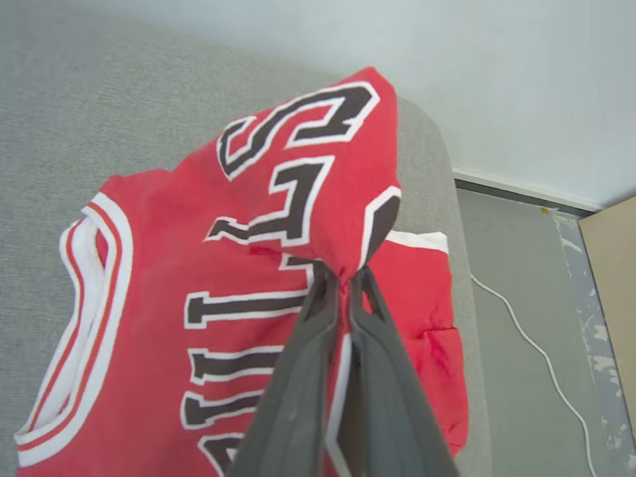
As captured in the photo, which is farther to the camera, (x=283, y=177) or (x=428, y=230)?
(x=428, y=230)

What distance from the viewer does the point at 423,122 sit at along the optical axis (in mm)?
421

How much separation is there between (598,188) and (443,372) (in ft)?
2.863

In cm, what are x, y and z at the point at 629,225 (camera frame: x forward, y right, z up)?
(79.5, 86.7, 4.1)

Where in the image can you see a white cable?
(527, 337)

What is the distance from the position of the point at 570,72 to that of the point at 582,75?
24mm

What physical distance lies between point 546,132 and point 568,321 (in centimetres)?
50.8

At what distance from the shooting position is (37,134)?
25.2cm

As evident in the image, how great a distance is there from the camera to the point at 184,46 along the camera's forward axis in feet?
1.093

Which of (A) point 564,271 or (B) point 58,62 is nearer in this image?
(B) point 58,62

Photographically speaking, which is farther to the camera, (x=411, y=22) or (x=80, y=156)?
(x=411, y=22)

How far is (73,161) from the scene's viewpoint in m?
0.251

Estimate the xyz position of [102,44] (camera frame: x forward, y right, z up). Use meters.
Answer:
(0.306, -0.186, 0.168)

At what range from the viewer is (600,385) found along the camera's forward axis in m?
0.718

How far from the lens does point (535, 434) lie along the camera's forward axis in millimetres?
625

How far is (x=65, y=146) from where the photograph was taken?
255mm

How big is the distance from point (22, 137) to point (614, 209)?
1.222 meters

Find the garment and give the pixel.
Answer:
(248, 251)

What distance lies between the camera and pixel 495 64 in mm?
506
